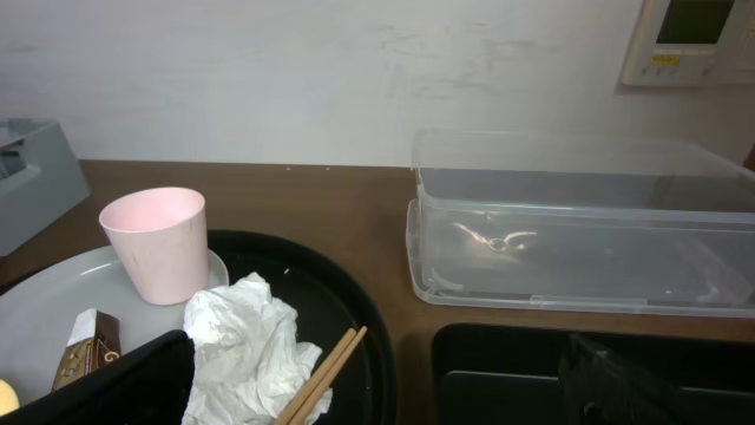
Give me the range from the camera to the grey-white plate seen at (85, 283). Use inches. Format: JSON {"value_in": 13.9}
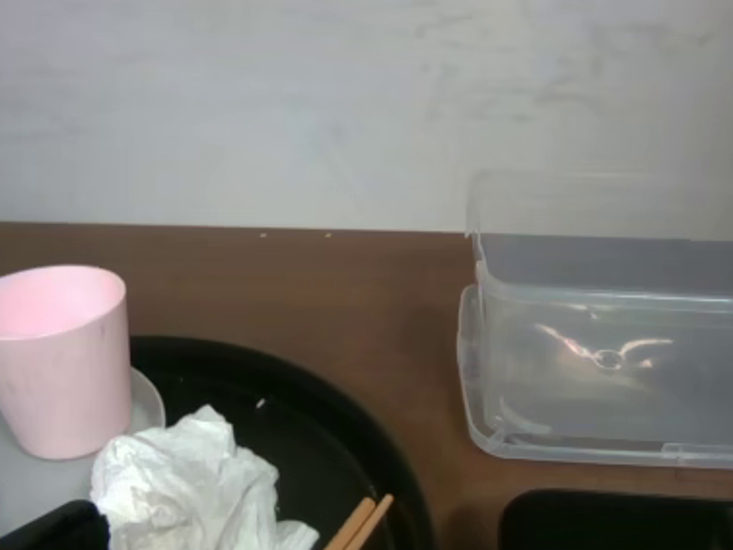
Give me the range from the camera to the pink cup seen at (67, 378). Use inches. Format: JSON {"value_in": 11.8}
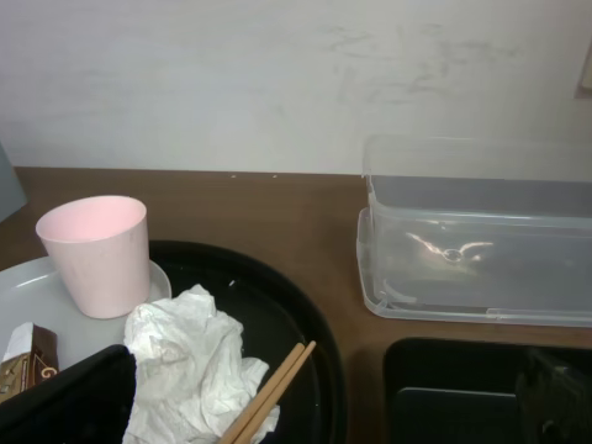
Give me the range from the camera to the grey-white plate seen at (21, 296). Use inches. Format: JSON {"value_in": 13.9}
